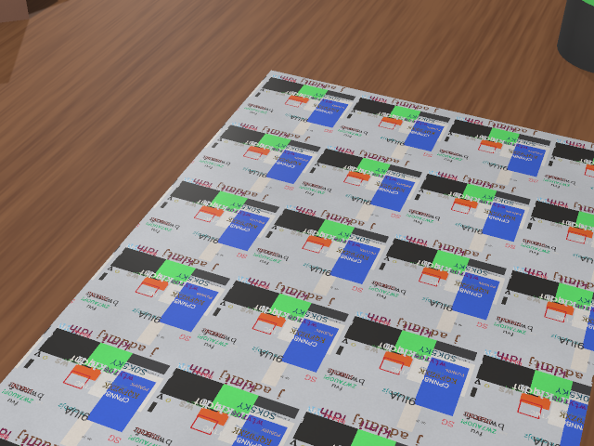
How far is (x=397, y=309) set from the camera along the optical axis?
38.8cm

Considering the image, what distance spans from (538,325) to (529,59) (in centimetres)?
22.7

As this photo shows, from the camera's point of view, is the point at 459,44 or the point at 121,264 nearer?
the point at 121,264

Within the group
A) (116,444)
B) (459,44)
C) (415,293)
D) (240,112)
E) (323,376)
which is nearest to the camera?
(116,444)

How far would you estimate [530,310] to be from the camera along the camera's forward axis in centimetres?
38.9

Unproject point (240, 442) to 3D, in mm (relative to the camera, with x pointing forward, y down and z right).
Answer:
(334, 79, -20)

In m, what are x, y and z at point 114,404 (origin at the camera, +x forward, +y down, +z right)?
(0.346, 0.068, -0.068)

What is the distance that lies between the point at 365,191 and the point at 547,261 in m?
0.093

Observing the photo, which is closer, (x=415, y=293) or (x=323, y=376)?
(x=323, y=376)

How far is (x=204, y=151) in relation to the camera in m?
0.475

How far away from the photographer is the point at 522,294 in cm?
39.7

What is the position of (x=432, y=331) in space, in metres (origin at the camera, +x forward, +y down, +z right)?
(0.379, 0.044, 0.056)

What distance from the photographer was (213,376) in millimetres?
358

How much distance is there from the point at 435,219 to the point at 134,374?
16.2 cm

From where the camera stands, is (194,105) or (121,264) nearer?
(121,264)

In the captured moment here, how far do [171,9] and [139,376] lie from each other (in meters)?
0.313

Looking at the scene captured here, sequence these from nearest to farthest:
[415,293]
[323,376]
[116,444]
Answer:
[116,444], [323,376], [415,293]

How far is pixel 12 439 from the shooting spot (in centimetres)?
33.3

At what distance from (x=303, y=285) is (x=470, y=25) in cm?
26.7

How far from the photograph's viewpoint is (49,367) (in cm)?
36.0

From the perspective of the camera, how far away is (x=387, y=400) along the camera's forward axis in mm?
351

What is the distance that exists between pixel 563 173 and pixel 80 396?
26.3 centimetres

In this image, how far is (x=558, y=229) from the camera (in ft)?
1.416
